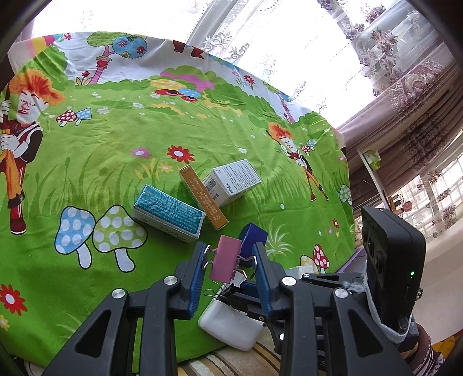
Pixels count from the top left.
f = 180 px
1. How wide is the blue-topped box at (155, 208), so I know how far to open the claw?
approx. 0.035 m
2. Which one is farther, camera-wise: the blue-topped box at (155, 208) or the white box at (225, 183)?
the white box
